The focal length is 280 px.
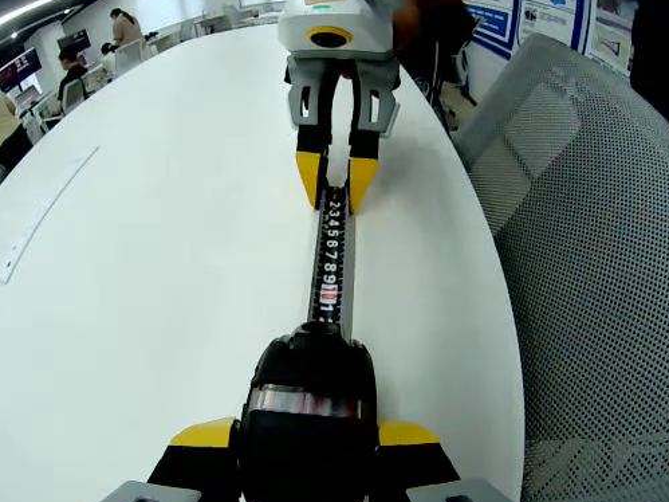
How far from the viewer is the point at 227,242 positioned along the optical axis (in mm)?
226

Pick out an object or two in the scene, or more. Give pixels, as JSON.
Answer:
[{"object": "grey mesh chair", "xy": [628, 278]}]

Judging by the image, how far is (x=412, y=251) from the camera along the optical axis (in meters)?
0.219

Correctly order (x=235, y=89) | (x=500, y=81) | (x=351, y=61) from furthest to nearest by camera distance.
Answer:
(x=235, y=89)
(x=500, y=81)
(x=351, y=61)

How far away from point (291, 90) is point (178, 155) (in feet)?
0.656

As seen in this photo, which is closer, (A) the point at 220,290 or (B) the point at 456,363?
(B) the point at 456,363

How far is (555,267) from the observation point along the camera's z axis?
189 millimetres

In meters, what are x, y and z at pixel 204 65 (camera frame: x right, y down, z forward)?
(-0.373, -0.569, 0.653)

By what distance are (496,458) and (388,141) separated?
326mm

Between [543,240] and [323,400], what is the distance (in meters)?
0.240

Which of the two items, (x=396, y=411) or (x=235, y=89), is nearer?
(x=396, y=411)

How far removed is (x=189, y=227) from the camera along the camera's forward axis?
238 millimetres

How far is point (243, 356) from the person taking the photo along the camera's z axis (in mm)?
168

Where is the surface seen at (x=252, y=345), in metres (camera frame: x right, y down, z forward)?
(-0.053, 0.061, 0.172)

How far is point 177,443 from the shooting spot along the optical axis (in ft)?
0.219

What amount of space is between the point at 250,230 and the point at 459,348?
0.187 meters

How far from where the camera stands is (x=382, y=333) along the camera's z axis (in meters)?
0.178

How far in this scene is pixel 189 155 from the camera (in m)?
0.317
